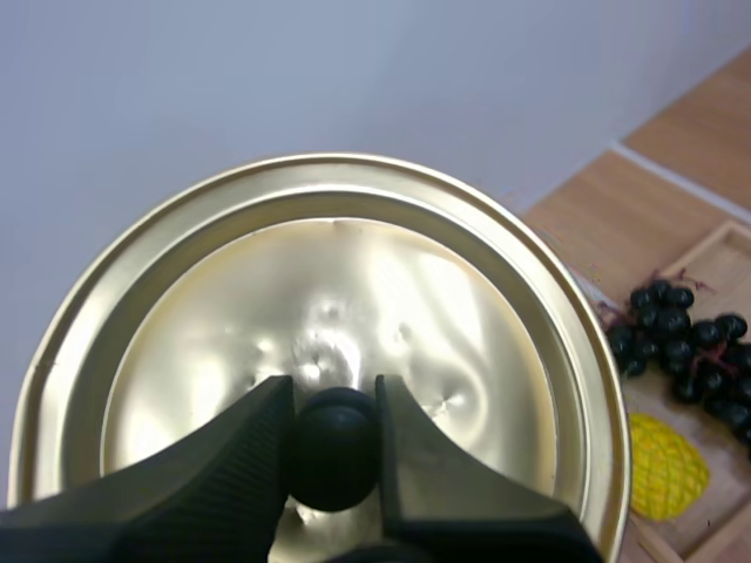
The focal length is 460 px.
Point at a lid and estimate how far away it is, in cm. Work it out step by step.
Position in the image: (330, 270)
Edge pixels: (55, 317), (613, 369)
Apparent size = √((613 - 55)² + (369 - 317)²) = 560 px
Actual size ≈ 16.3 cm
Depth = focal length · actual size / apparent size = 460 · 16.3 / 560 = 13.4 cm
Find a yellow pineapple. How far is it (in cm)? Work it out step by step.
Position in the image: (671, 474)
Edge pixels: (669, 427), (670, 517)
Apparent size = √((670 - 669)² + (517 - 427)²) = 90 px
Actual size ≈ 5.5 cm
Depth = focal length · actual size / apparent size = 460 · 5.5 / 90 = 28.1 cm
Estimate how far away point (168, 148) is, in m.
0.24
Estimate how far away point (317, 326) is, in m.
0.14
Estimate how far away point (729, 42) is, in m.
0.53
